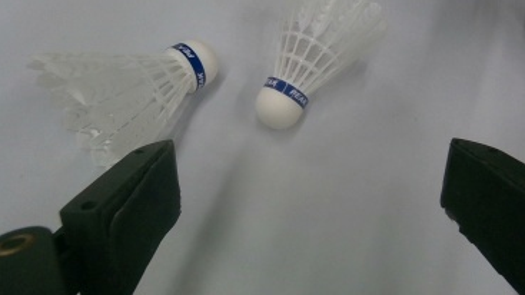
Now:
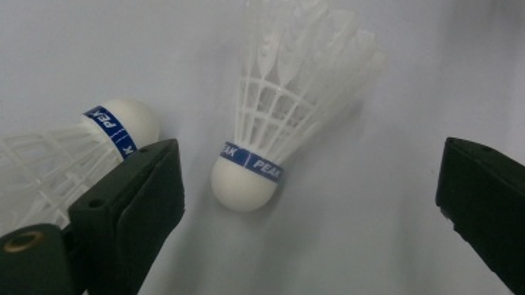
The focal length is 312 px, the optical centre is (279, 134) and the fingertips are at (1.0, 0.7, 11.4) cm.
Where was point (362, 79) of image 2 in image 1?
[371, 39]
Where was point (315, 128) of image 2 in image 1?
[334, 72]
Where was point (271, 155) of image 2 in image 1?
[302, 87]
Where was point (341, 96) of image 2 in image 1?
[354, 50]
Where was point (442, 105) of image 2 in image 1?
[428, 73]
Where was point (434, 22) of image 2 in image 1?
[429, 8]
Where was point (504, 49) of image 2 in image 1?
[481, 36]
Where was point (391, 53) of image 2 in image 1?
[392, 27]
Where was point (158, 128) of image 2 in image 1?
[217, 66]
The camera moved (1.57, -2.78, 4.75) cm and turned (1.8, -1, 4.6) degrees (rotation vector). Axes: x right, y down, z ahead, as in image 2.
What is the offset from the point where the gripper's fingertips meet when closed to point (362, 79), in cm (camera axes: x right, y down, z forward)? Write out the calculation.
In image 1: (371, 39)
Lens distortion: small
Corrected for the turn = (371, 39) rotated by (-1.8, 1, -4.6) degrees = (369, 42)
Shift in y = 42 - 79 = -37 px
Pixels from centre = 42 - 134 = -92 px
Depth = (focal length · move down - pixels from centre · move ahead) / shift = (312 · (-2.78) - (-92) · 4.75) / (-37) = (-867.36 - (-437)) / (-37) = -430.36 / (-37) = 11.6 cm
Right of the camera = (x - centre x) · depth / focal length = (362 - 279) · 11.6 / 312 = 3.1 cm
Down from the camera = (y - centre y) · depth / focal length = (79 - 134) · 11.6 / 312 = -2.0 cm
From the fingertips = (right, down, depth) - fingertips = (3.1, -2.0, 11.6) - (1.0, 0.7, 11.4) = (2.1, -2.7, 0.2) cm
Would the fingertips close on that exact spot? no
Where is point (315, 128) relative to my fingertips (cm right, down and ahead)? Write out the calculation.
In image 1: (334, 72)
Lens distortion: small
Corrected for the turn = (334, 72) rotated by (-1.8, 1, -4.6) degrees = (335, 78)
Shift in y = 78 - 128 = -50 px
Pixels from centre = 78 - 134 = -56 px
Depth = (focal length · move down - pixels from centre · move ahead) / shift = (312 · (-2.78) - (-56) · 4.75) / (-50) = (-867.36 - (-266)) / (-50) = -601.36 / (-50) = 12.0 cm
Right of the camera = (x - centre x) · depth / focal length = (315 - 279) · 12.0 / 312 = 1.4 cm
Down from the camera = (y - centre y) · depth / focal length = (128 - 134) · 12.0 / 312 = -0.2 cm
From the fingertips = (right, down, depth) - fingertips = (1.4, -0.2, 12.0) - (1.0, 0.7, 11.4) = (0.4, -0.9, 0.6) cm
Would the fingertips close on that exact spot? maybe
